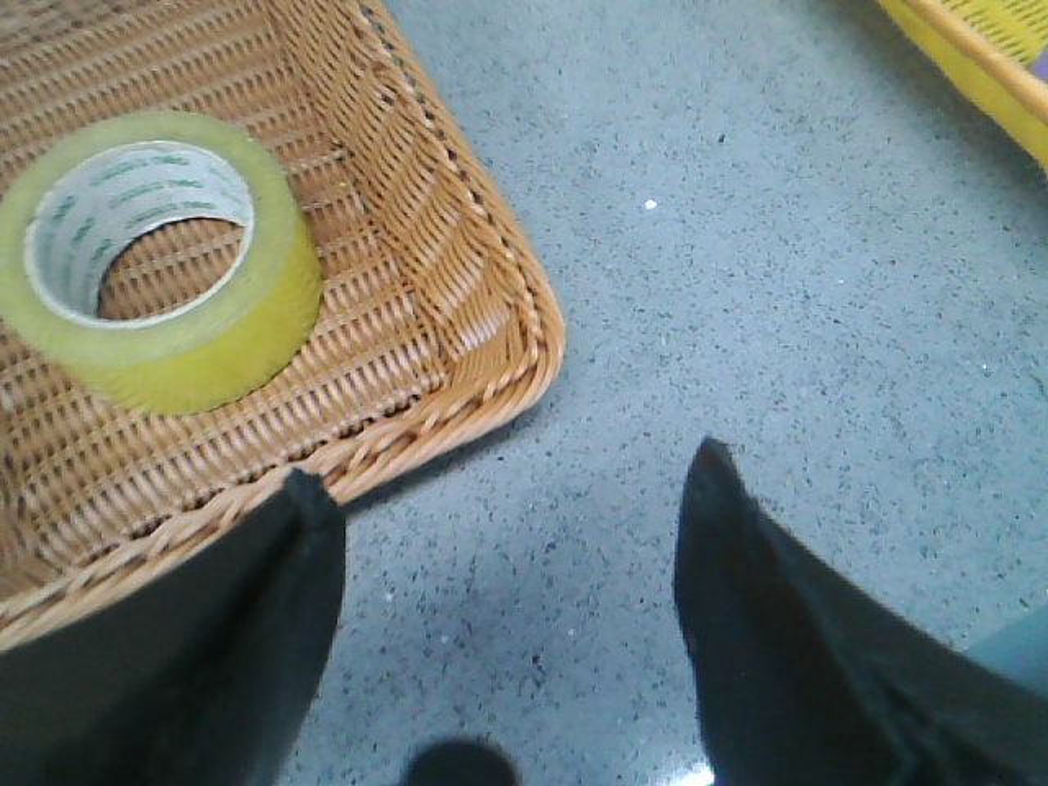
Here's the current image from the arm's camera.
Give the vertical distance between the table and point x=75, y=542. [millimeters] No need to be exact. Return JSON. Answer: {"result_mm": 16}
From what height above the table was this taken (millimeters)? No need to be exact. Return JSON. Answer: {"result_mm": 313}
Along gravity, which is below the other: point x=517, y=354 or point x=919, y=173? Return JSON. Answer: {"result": "point x=919, y=173"}
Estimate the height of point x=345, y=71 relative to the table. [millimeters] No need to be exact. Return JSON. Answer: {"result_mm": 44}
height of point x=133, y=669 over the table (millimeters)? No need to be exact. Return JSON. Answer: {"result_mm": 239}
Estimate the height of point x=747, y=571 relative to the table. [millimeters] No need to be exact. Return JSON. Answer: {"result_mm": 214}
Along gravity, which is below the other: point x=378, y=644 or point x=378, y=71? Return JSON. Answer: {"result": "point x=378, y=644"}
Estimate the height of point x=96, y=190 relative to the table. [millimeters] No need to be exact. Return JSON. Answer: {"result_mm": 57}
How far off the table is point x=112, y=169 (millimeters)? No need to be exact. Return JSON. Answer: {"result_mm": 61}
